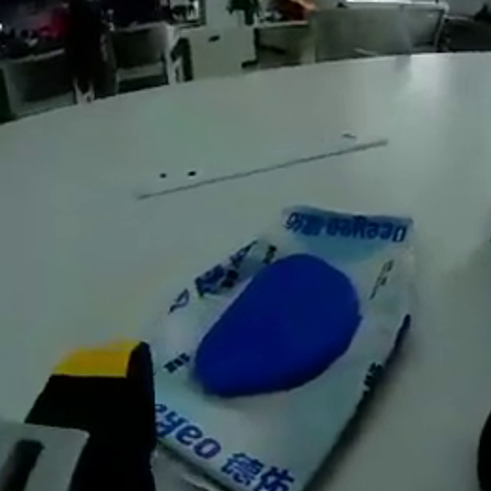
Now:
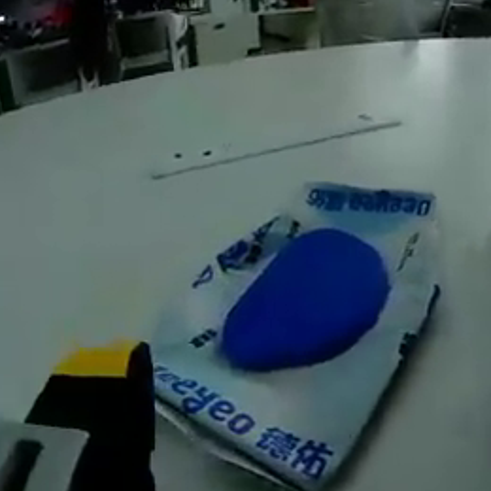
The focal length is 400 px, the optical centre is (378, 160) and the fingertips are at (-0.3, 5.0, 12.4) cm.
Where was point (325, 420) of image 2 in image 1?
[290, 447]
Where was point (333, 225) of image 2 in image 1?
[308, 251]
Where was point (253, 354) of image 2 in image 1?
[226, 379]
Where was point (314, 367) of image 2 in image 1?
[283, 393]
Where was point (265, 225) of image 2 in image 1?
[242, 249]
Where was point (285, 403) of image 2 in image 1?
[253, 429]
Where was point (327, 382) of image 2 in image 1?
[295, 409]
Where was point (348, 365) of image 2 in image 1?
[315, 393]
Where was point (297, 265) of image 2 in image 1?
[272, 290]
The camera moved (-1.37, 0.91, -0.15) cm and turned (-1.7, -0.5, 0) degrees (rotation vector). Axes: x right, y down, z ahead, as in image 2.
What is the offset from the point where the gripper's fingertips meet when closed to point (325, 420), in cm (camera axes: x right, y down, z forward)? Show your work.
Match in image 1: (290, 447)
Lens distortion: too large to triangulate
Depth ≈ 13.5 cm
Right of the camera ≈ -2.1 cm
Down from the camera ≈ 10.4 cm
From the fingertips = (right, down, depth) − fingertips = (-2.1, 10.4, 13.5) − (-0.3, 5.0, 12.4) = (-1.8, 5.4, 1.1) cm
Between the fingers? no
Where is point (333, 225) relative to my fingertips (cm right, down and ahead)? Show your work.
Match in image 1: (308, 251)
Lens distortion: small
Corrected for the turn = (308, 251) rotated by (1.7, 0.5, 0) degrees = (312, 238)
Disparity in x = 312 − 333 = -21 px
Pixels from centre = 312 − 378 = -66 px
Depth = (focal length × move right − pixels from centre × move ahead) / disparity = (400 × (-1.37) − (-66) × (-0.15)) / (-21) = (-548 − 9.9) / (-21) = -557.9 / (-21) = 26.6 cm
Right of the camera = (x − centre x) × depth / focal length = (333 − 378) × 26.6 / 400 = -3.0 cm
Down from the camera = (y − centre y) × depth / focal length = (225 − 160) × 26.6 / 400 = 4.3 cm
From the fingertips = (right, down, depth) − fingertips = (-3.0, 4.3, 26.6) − (-0.3, 5.0, 12.4) = (-2.7, -0.7, 14.2) cm
Between the fingers? no
